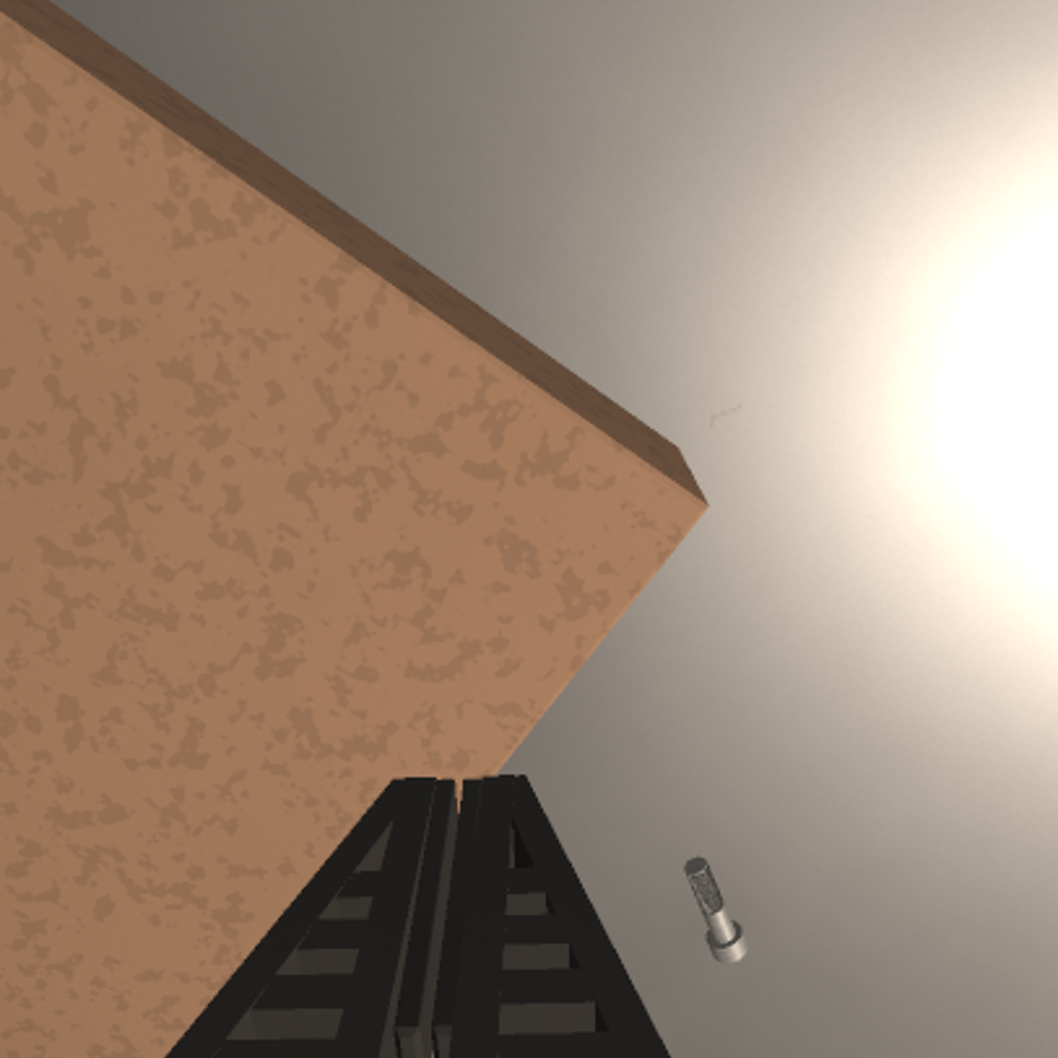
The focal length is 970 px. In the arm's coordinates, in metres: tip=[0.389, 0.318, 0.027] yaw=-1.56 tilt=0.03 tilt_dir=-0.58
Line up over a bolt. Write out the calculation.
Bolt: pixel (716, 913)
Going straight down, the gripper lands at: (482, 615)
Gap right in the picture ≈ 0.041 m
Gap up in the picture ≈ -0.079 m
Picture right, in the arm's axes = (cos(yaw), sin(yaw)) = (cos(-1.56), sin(-1.56)) = (0.011, -1.000)
Picture up, in the arm's axes = (-sin(yaw), cos(yaw)) = (1.000, 0.011)
Move = gap right * picture right + gap up * picture up = 0.041 * (0.011, -1.000) + (-0.079) * (1.000, 0.011) = (-0.079, -0.042) m
Target = tip + move = (0.389, 0.318) + (-0.079, -0.042) = (0.310, 0.276) m
Length of the move = sqrt((-0.079)^2 + (-0.042)^2) = 0.089 m
Lined up before moving (within 0.02 m)? 0.089 >= 0.02, so no
